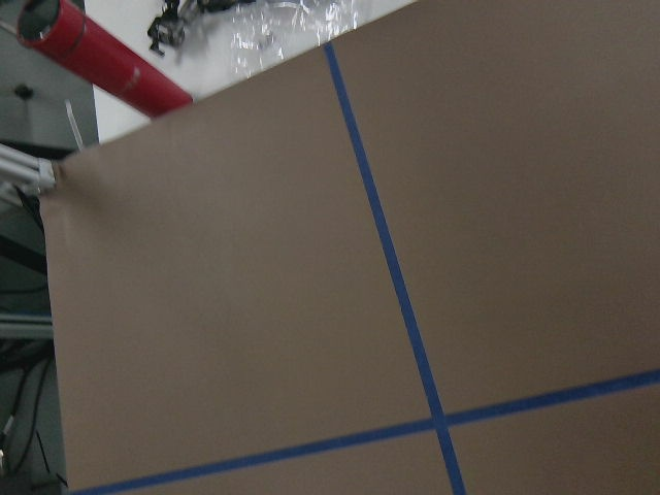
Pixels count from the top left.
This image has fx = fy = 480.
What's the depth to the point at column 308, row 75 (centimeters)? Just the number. 47.2
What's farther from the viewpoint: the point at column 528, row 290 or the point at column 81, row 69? point at column 81, row 69
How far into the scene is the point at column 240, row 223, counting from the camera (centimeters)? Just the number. 46.9
